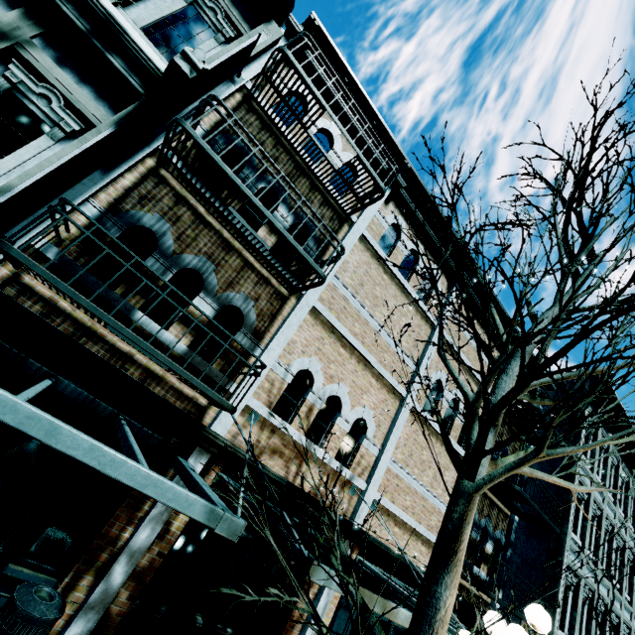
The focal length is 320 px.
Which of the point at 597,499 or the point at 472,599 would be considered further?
the point at 597,499

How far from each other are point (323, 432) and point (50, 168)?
6.58m

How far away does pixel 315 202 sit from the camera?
7395 mm

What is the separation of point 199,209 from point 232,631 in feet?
24.9

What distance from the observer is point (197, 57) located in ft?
16.1

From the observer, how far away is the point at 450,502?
3.21 metres

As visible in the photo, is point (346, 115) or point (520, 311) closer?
point (520, 311)

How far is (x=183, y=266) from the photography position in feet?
18.2

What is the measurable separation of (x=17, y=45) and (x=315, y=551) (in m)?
6.97

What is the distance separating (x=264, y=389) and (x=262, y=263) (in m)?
2.49

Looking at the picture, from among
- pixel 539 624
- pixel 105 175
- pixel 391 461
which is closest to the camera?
pixel 539 624

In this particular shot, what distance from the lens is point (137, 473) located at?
94.1 inches

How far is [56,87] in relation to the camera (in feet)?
15.0

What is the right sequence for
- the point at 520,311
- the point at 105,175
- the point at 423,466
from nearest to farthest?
the point at 520,311 < the point at 105,175 < the point at 423,466

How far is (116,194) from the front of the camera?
16.7ft

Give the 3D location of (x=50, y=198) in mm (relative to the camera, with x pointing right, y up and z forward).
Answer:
(-3560, 1578, 4227)

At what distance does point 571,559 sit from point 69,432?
52.3 feet

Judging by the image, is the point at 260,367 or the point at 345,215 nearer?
the point at 260,367

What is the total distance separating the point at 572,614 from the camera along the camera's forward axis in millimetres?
10914

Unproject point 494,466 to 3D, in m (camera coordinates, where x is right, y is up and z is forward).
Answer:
(1.95, -1.65, 3.50)

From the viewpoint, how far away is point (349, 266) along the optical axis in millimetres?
7832

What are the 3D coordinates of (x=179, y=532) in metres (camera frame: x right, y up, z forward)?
(-2.24, -3.47, 5.13)

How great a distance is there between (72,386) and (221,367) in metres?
2.15
